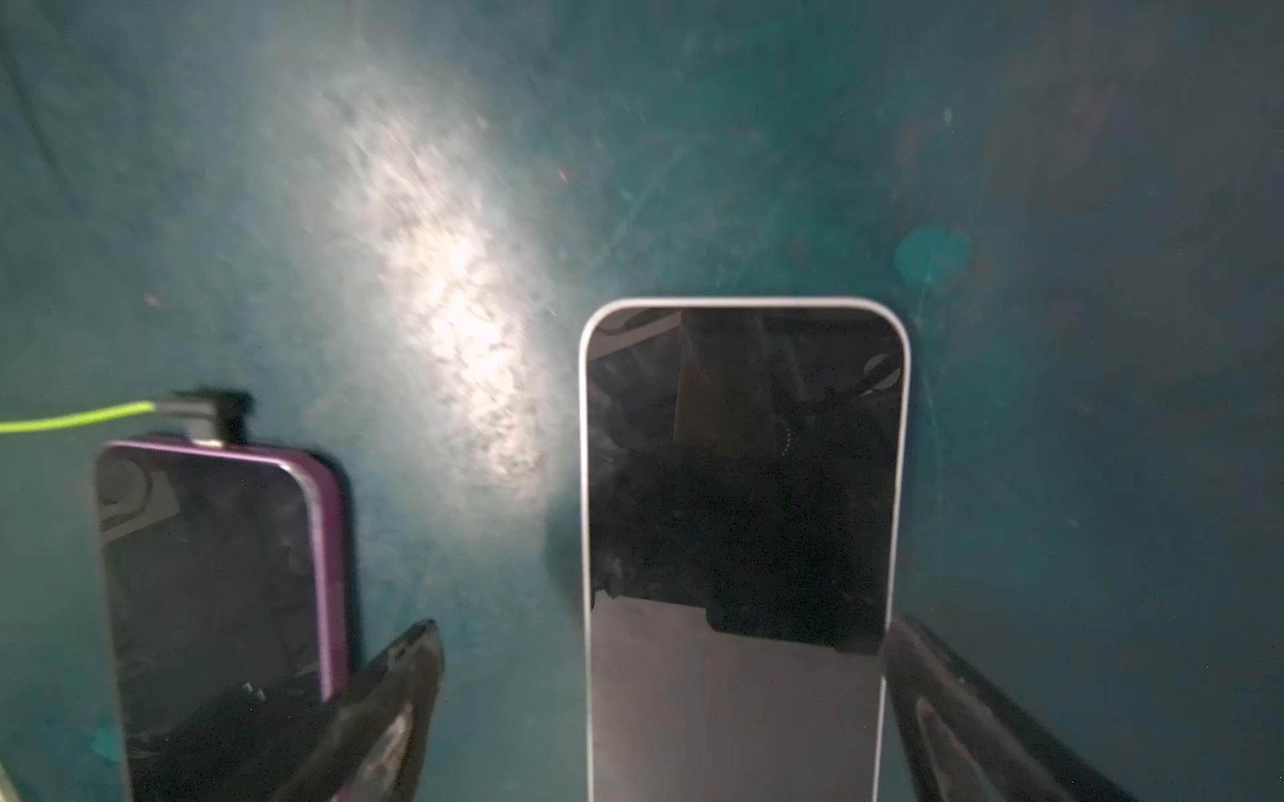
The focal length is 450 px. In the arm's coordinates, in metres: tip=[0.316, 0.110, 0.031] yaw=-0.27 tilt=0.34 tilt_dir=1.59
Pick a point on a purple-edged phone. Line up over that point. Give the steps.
Purple-edged phone: pixel (221, 524)
Going straight down, the gripper lands at: (663, 589)
Offset right in the picture ~ -0.127 m
Offset up in the picture ~ 0.009 m
Picture right, in the arm's axes = (cos(yaw), sin(yaw)) = (cos(-0.27), sin(-0.27)) = (0.964, -0.267)
Picture up, in the arm's axes = (-sin(yaw), cos(yaw)) = (0.267, 0.964)
Move = offset right * picture right + offset up * picture up = -0.127 * (0.964, -0.267) + 0.009 * (0.267, 0.964) = (-0.120, 0.043) m
Goal = tip + move = (0.316, 0.110) + (-0.120, 0.043) = (0.196, 0.153) m
Length of the move = sqrt((-0.120)**2 + 0.043**2) = 0.127 m
Lined up before moving (within 0.02 m)? 0.127 >= 0.02, so no
